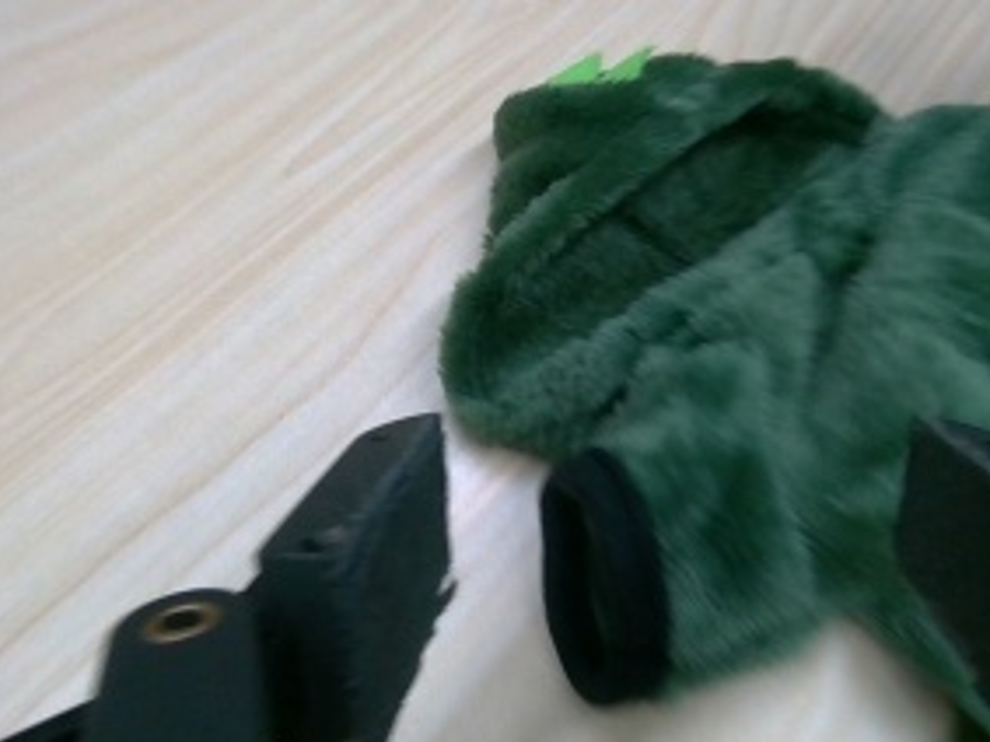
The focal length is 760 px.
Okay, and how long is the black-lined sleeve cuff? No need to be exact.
2 in
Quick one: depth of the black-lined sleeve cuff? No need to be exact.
5 in
